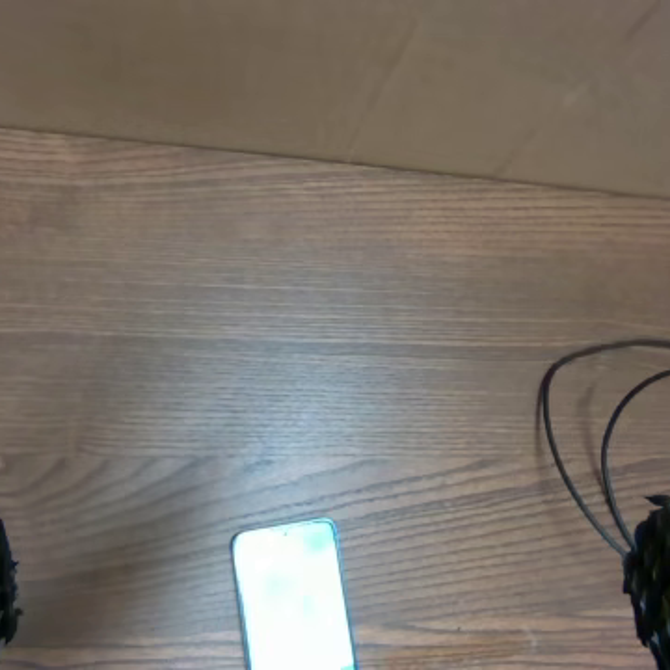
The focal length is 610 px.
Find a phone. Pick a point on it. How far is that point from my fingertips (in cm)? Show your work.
Where the fingertips would meet: at (299, 550), depth ≈ 9.5 cm
Phone: at (296, 633), depth ≈ 42.2 cm
Ahead = object depth − fingertip depth = 42.2 − 9.5 = 32.7 cm
Right of the fingertips ≈ -0.5 cm
Down from the fingertips ≈ 17.4 cm
Total distance = √(ahead² + right² + down²) = √(32.7² + (-0.5)² + 17.4²) = 37.0 cm
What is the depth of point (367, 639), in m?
0.437
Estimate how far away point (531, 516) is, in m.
0.489
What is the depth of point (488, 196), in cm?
55.9
